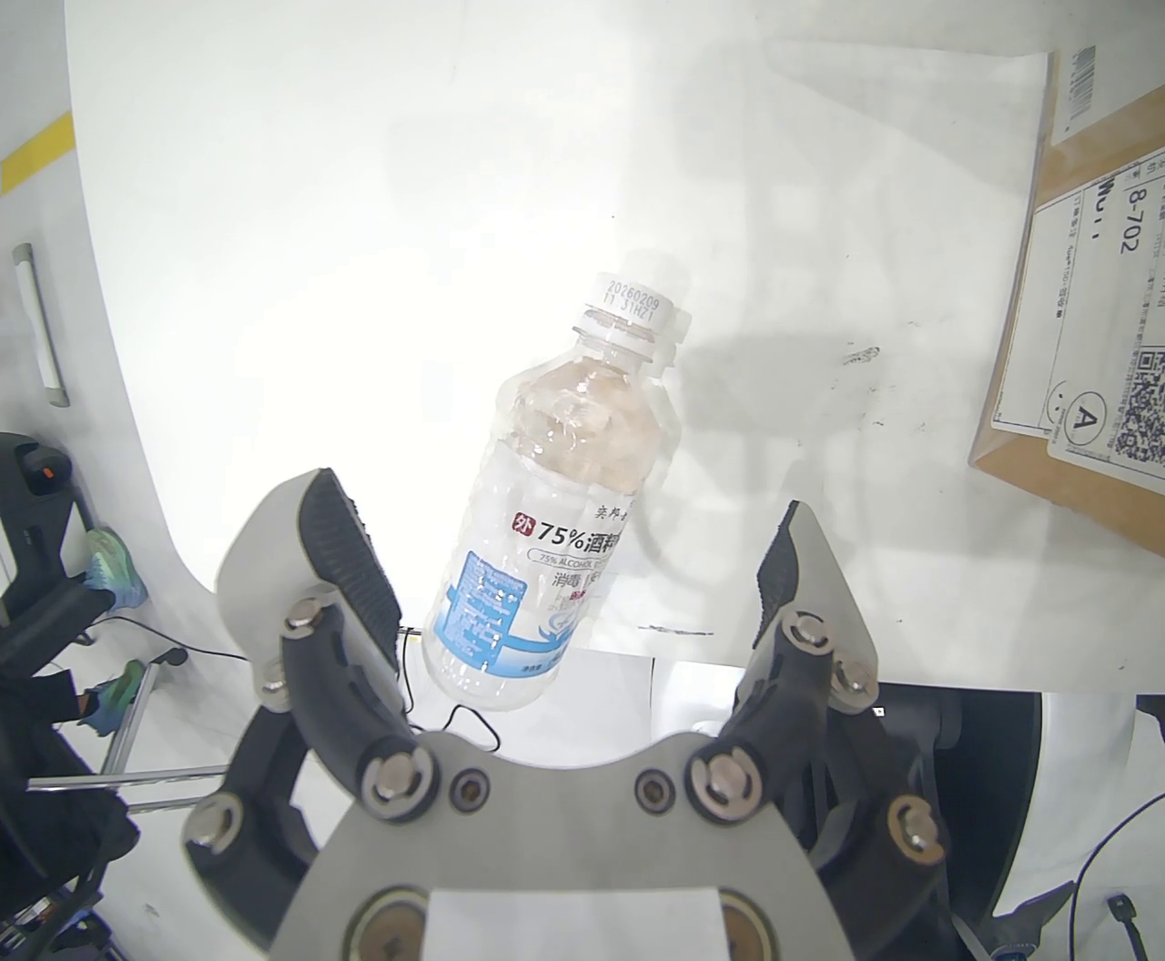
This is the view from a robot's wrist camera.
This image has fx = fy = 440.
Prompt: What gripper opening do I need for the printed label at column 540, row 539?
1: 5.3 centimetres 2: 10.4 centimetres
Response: 1

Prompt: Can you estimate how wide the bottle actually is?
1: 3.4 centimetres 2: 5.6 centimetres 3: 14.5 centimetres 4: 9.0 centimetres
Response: 2

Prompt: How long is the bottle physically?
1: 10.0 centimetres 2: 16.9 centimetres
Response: 2

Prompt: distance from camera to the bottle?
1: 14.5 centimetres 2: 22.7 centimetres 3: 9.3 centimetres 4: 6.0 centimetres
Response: 1

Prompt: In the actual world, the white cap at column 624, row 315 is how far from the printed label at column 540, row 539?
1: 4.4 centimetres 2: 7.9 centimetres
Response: 2

